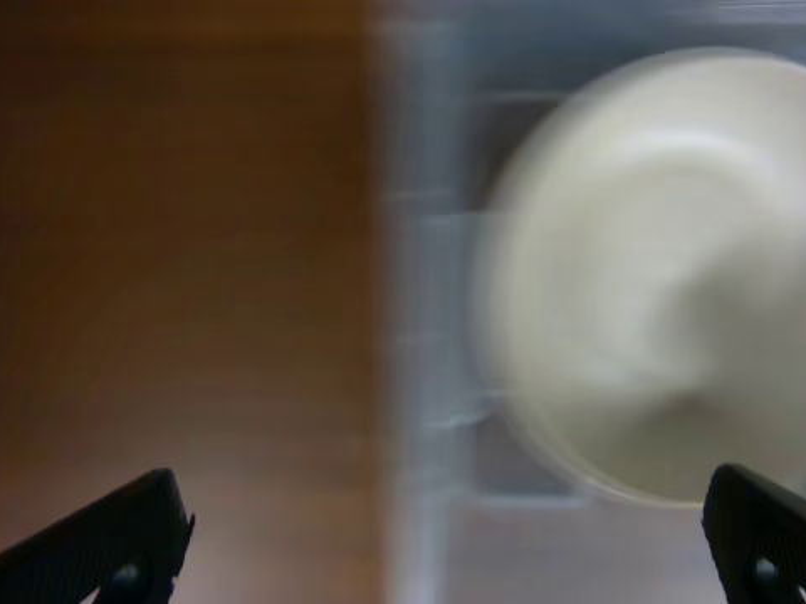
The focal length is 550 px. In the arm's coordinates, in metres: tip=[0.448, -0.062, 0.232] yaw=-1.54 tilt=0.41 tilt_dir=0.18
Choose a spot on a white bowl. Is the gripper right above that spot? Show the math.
White bowl: pixel (712, 240)
Going straight down, the gripper lands at: (474, 339)
Error right in the picture ≈ 0.129 m
Error up in the picture ≈ 0.060 m
Picture right, in the arm's axes = (cos(yaw), sin(yaw)) = (cos(-1.54), sin(-1.54)) = (0.031, -1.000)
Picture up, in the arm's axes = (-sin(yaw), cos(yaw)) = (1.000, 0.031)
Move = error right · picture right + error up · picture up = 0.129 · (0.031, -1.000) + 0.060 · (1.000, 0.031) = (0.064, -0.127) m
Target = tip + move = (0.448, -0.062) + (0.064, -0.127) = (0.512, -0.189) m
Length of the move = √(0.064² + (-0.127)²) = 0.142 m
Lined up (within 0.02 m)? 0.142 ≥ 0.02, so no
